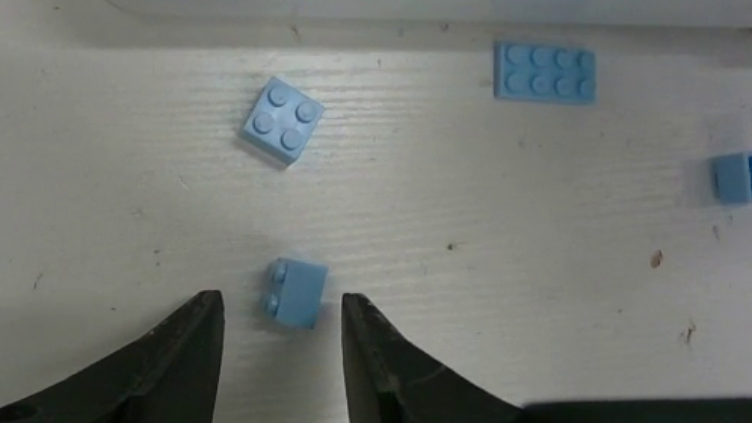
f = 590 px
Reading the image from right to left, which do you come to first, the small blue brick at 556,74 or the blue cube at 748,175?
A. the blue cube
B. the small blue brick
A
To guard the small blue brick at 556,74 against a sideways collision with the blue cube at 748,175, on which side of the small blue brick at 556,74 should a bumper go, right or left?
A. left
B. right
B
